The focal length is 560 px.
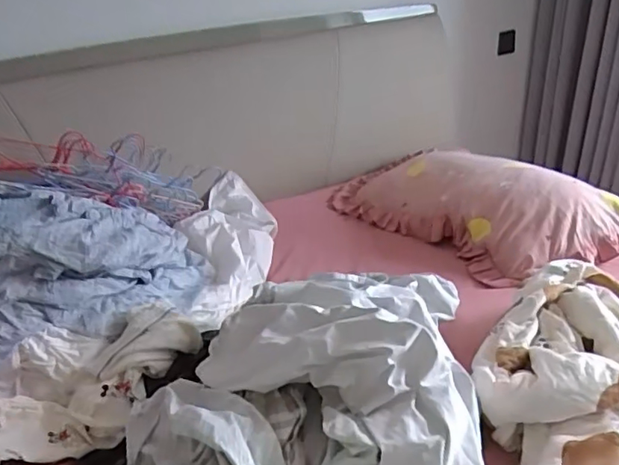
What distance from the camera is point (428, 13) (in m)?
1.81

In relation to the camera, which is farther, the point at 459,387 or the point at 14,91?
the point at 14,91

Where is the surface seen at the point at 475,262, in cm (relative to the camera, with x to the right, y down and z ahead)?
(39.5, 7.2, 133.9)

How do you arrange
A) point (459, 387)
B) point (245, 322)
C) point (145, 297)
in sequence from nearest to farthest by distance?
point (459, 387) → point (245, 322) → point (145, 297)

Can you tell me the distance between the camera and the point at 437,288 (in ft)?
3.74

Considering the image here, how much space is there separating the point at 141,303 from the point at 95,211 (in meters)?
0.23

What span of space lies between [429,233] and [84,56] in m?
0.97

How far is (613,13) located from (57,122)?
5.991ft

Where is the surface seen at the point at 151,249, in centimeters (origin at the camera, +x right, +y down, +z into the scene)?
(-31.9, 3.4, 113.7)

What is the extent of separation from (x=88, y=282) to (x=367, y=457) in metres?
0.64

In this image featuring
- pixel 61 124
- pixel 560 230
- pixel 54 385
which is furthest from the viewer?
pixel 61 124

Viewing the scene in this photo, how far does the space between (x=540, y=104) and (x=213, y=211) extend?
4.899 feet

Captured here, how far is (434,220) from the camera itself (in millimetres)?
1462

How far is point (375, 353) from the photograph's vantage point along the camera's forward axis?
76.5cm

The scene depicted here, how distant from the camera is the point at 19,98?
1372 mm

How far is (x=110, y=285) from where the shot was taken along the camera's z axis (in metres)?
1.09

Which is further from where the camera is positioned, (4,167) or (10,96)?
(10,96)

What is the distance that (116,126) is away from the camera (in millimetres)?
1534

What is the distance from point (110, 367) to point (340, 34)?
1.28m

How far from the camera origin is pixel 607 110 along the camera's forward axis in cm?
216.1

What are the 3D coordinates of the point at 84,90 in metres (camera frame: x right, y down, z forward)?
(-0.568, -0.359, 1.428)

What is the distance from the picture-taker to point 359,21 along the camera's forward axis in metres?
1.77
